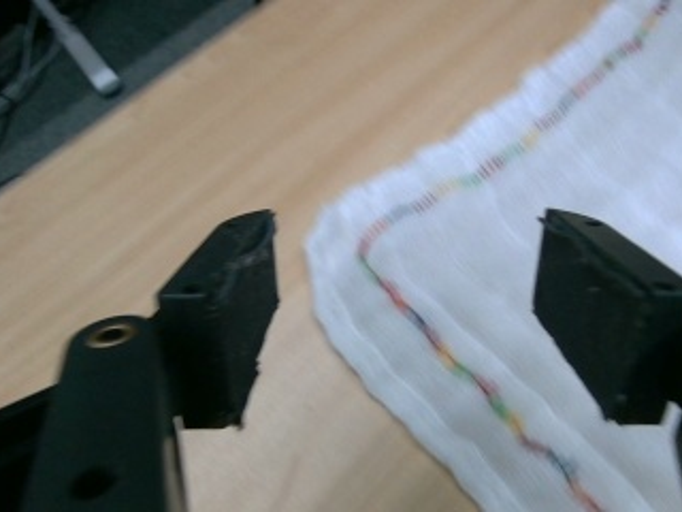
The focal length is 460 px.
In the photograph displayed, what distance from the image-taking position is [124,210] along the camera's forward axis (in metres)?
0.256

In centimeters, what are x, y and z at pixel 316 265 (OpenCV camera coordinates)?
(-1.1, 0.4, 21.2)

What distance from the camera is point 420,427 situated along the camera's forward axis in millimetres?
168

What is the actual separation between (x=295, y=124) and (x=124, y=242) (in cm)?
10.9

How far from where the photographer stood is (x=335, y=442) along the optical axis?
173 mm

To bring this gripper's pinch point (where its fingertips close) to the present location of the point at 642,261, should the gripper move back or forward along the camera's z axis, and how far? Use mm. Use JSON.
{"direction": "back", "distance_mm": 34}

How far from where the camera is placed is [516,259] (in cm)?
19.1

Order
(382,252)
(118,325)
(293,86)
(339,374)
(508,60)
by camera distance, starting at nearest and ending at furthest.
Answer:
(118,325), (339,374), (382,252), (508,60), (293,86)

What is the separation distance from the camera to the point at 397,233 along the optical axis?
21.1cm

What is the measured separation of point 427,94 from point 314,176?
0.253ft

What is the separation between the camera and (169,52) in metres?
1.481

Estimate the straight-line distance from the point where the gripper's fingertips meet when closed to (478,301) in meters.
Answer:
0.085

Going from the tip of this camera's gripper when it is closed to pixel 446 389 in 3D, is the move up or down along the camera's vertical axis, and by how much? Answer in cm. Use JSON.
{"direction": "down", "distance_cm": 4.4}

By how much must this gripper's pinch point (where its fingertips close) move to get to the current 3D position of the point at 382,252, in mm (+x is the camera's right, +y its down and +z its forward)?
(0, -8, 96)

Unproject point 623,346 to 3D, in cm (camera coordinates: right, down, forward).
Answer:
(4.8, 1.5, 7.4)

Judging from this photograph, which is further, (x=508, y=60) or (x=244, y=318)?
(x=508, y=60)

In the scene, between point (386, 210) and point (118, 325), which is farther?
point (386, 210)

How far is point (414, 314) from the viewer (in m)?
0.190

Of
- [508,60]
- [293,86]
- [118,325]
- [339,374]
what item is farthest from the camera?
[293,86]

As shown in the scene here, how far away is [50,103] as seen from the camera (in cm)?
147.8

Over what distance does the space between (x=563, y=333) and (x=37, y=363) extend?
0.745 feet

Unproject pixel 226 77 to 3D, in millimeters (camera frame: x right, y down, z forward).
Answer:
(-70, -111, 292)

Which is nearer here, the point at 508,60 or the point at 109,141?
the point at 508,60

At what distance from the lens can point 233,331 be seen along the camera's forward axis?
0.081 m

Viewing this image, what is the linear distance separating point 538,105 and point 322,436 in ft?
0.617

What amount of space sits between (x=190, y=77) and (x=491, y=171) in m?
0.201

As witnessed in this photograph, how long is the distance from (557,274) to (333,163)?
16.1 centimetres
